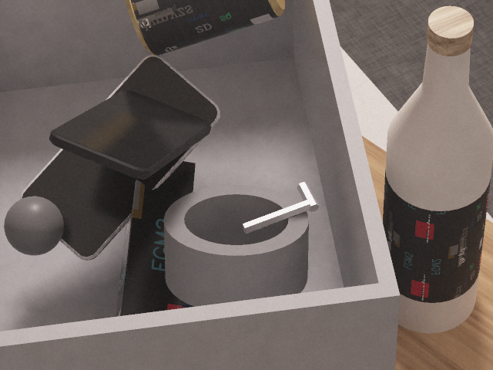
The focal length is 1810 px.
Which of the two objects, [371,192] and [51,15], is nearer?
[371,192]

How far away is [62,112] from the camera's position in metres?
1.551

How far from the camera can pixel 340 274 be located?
1433 millimetres

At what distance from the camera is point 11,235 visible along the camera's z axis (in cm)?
135.3

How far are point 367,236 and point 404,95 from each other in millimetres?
1556

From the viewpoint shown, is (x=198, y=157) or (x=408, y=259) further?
(x=198, y=157)

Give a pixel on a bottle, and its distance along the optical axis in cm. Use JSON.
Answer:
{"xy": [438, 183], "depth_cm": 126.0}

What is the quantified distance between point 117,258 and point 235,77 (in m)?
0.218

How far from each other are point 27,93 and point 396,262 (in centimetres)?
39.6

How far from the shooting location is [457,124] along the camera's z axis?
4.061 feet

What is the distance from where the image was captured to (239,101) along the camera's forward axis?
1554mm

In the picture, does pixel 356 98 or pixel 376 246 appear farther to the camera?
pixel 356 98

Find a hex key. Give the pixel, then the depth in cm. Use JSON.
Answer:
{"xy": [286, 211], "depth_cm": 131.5}

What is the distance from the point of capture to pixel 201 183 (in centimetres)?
149.7

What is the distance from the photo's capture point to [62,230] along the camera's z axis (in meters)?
1.363

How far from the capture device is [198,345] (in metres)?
1.224

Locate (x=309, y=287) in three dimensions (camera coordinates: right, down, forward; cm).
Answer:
(4.9, 8.0, 142.5)

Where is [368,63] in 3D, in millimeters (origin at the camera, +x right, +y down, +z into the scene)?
(191, -190, 2827)

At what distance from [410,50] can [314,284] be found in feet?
4.791
